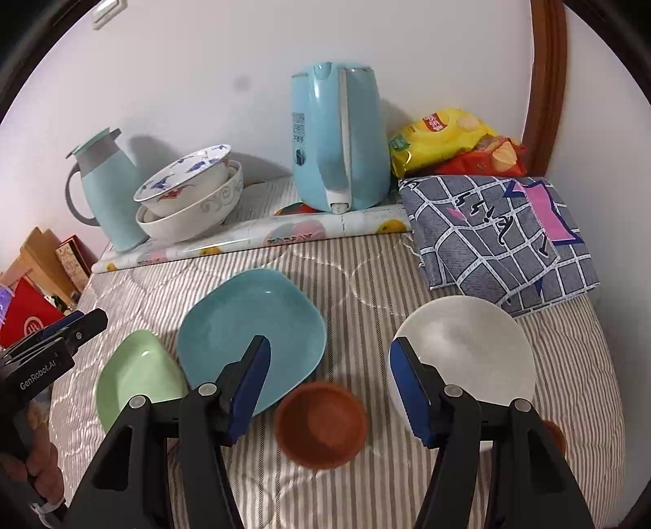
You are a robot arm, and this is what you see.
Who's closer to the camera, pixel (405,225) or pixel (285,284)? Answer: pixel (285,284)
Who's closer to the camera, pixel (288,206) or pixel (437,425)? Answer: pixel (437,425)
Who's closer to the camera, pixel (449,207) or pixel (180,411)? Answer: pixel (180,411)
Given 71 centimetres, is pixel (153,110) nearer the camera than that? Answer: yes
